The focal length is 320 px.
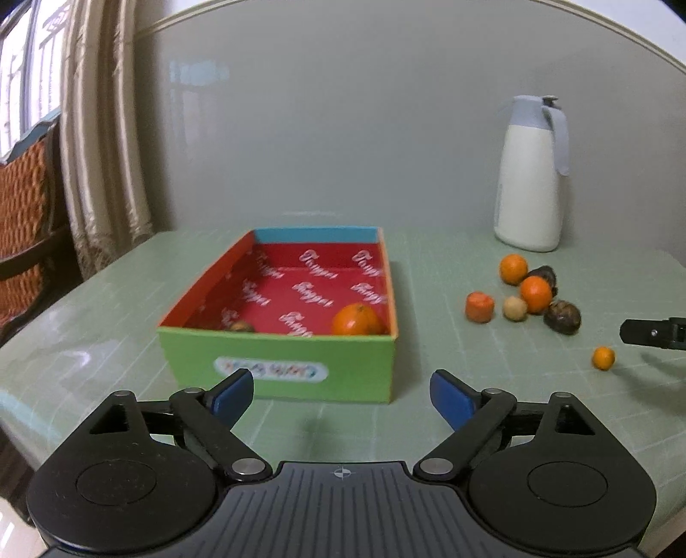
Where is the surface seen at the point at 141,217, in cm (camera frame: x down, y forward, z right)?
(-18.8, 62.9, -47.4)

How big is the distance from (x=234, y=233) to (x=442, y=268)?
39.4cm

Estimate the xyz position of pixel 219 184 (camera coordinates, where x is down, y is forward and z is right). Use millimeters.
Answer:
(-248, 638, -271)

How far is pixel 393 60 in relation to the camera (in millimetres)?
475

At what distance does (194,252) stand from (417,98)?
0.493 m

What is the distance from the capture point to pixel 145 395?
21.2 cm

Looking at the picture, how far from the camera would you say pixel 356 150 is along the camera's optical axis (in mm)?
570

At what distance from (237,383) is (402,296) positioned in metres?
0.266

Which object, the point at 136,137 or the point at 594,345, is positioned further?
the point at 136,137

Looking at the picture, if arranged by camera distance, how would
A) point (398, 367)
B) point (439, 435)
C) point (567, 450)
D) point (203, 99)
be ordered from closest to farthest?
point (567, 450) < point (439, 435) < point (398, 367) < point (203, 99)

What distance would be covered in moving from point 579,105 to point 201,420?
76.8 cm

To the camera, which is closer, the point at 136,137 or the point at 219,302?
the point at 219,302

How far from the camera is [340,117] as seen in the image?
1.784ft

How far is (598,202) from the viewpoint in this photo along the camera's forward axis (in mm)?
517

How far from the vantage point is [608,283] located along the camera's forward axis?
0.368 m

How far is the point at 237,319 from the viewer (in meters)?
0.316

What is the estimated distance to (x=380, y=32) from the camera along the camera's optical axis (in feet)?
1.476

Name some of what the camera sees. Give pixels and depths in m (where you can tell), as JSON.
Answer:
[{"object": "brown fruit", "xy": [241, 327]}, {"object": "grey lid", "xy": [529, 113], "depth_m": 0.386}, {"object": "wicker chair", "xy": [22, 206]}, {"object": "colourful cardboard box", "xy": [283, 365], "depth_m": 0.201}]
